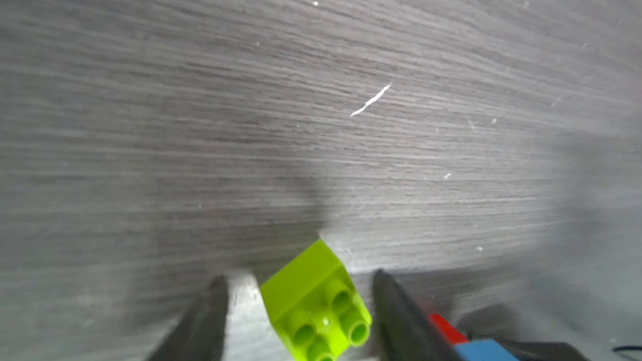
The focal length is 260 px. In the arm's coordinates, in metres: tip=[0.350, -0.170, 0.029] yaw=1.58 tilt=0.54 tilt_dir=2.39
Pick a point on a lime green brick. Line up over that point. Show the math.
Lime green brick: at (316, 318)
Spot straight below the gripper: (285, 272)
Gap right in the image ≈ 0.005 m
Gap up in the image ≈ -0.007 m
Image right, in the arm's axes = (cos(yaw), sin(yaw)) = (cos(1.58), sin(1.58)) = (-0.009, 1.000)
Image up, in the arm's axes = (-sin(yaw), cos(yaw)) = (-1.000, -0.009)
Move = gap right * image right + gap up * image up = 0.005 * (-0.009, 1.000) + (-0.007) * (-1.000, -0.009) = (0.007, 0.005) m
Goal = tip + move = (0.350, -0.170) + (0.007, 0.005) = (0.357, -0.165) m
Distance to move = sqrt(0.007^2 + 0.005^2) = 0.009 m
Lined up already (within 0.02 m)? 0.009 < 0.02, so yes
